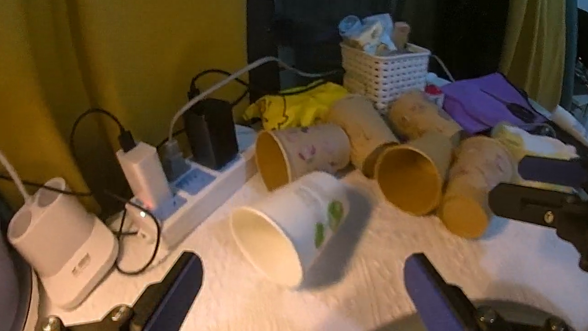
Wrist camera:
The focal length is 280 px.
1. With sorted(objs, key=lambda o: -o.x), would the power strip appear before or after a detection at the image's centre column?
after
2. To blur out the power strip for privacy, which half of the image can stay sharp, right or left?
right
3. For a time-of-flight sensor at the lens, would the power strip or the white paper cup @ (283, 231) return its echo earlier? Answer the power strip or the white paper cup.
the white paper cup
